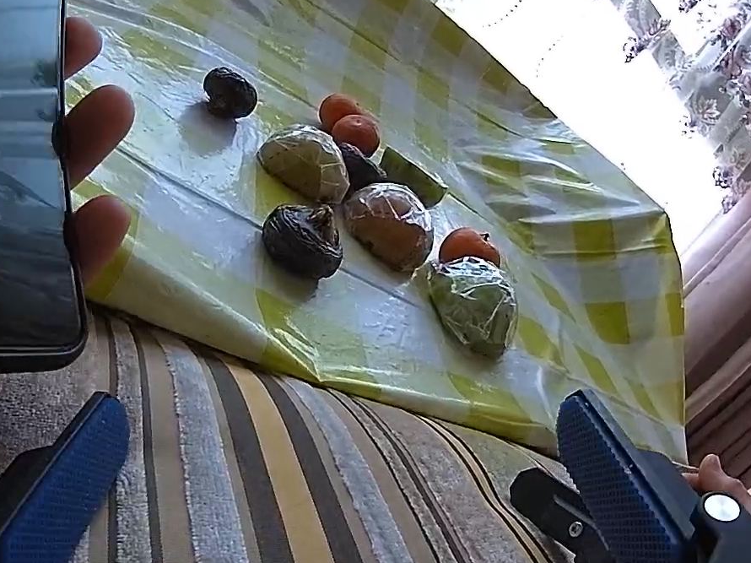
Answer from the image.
Q1. How wide does the dark wrinkled fruit located at x=300, y=236 measure?
A1. 3.5 cm.

Q2. Range to the plastic-wrapped green fruit located at x=474, y=300?
A2. 29.6 cm.

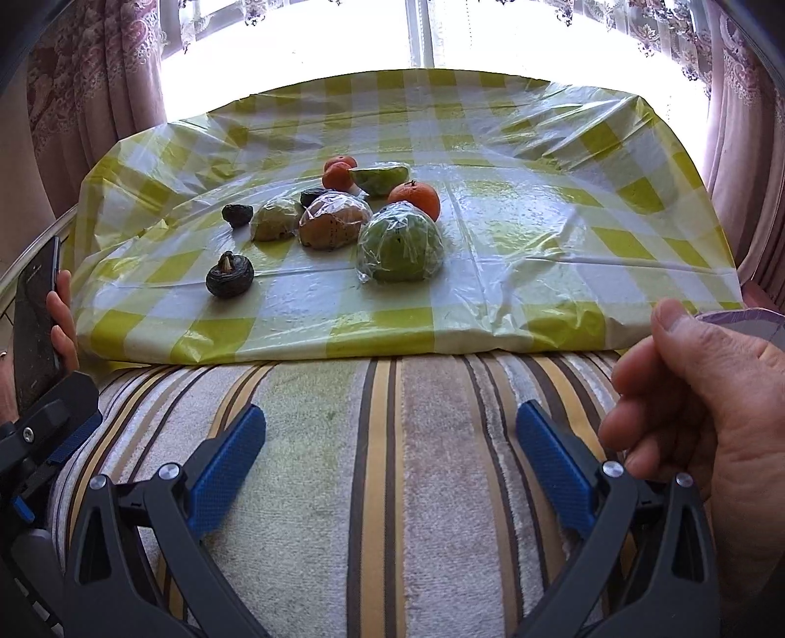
Q3. How wide does the plastic-wrapped green fruit located at x=399, y=247 measure?
A3. 5.6 cm.

Q4. Range to the orange-brown fruit located at x=418, y=193?
A4. 22.4 cm.

